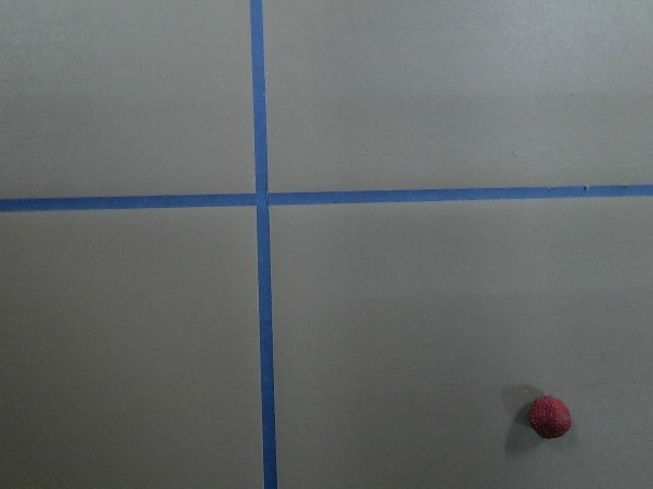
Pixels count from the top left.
the point at column 613, row 83 observed depth: 41.8 cm
the point at column 643, row 53 → the point at column 440, row 433 length: 35.9 cm
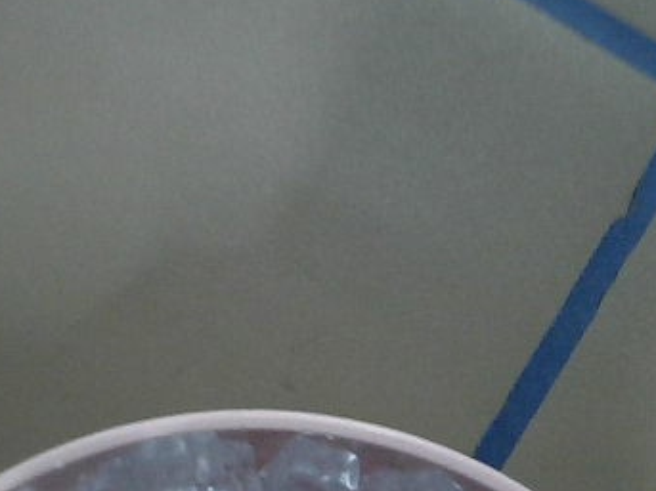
the point at column 521, row 228 observed depth: 27.5 cm
the point at column 521, row 228 → the point at column 14, row 161 length: 15.4 cm
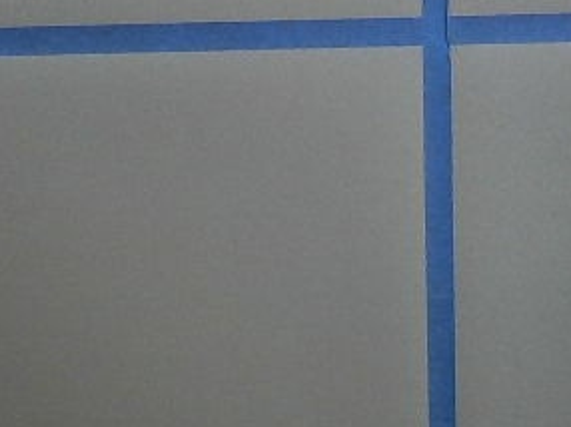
the point at column 40, row 28 observed depth: 32.8 cm
the point at column 40, row 28 → the point at column 146, row 264 length: 9.0 cm
